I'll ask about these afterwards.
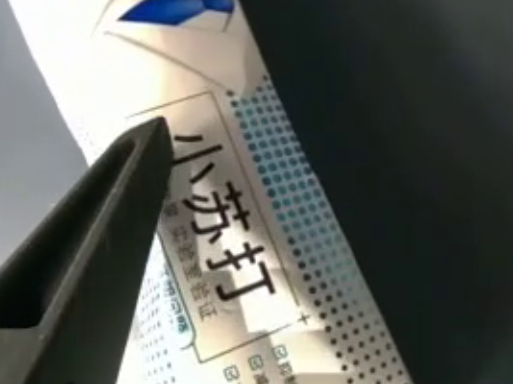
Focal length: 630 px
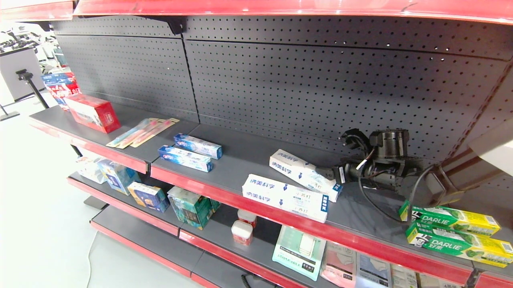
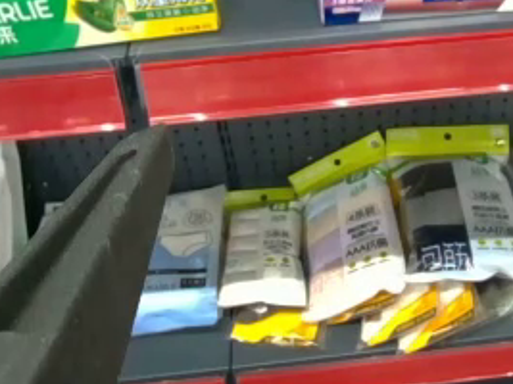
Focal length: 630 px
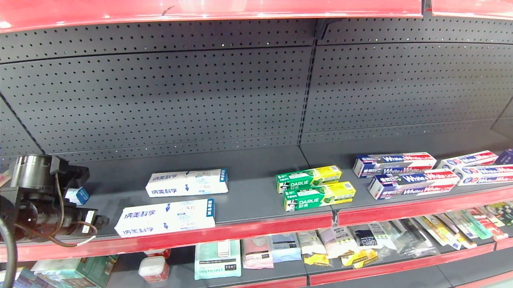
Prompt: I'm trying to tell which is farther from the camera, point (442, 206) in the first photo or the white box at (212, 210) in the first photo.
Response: point (442, 206) in the first photo

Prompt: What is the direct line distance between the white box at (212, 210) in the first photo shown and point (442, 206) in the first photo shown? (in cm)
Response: 7.0 centimeters

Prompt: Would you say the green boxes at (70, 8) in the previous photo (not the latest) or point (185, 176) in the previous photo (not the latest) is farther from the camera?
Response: point (185, 176) in the previous photo (not the latest)

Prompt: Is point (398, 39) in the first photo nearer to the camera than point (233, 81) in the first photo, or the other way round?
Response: point (233, 81) in the first photo

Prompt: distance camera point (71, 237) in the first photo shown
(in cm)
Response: 9.9 centimeters

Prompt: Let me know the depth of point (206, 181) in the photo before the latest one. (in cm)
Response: 84.2 centimeters

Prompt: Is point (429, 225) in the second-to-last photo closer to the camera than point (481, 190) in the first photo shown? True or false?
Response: false

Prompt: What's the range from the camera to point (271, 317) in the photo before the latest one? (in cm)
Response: 72.6 centimeters

